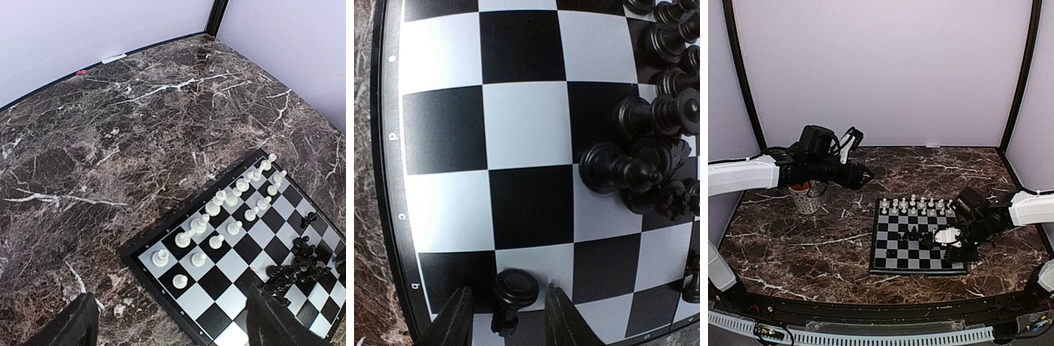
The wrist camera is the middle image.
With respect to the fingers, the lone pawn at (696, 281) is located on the right.
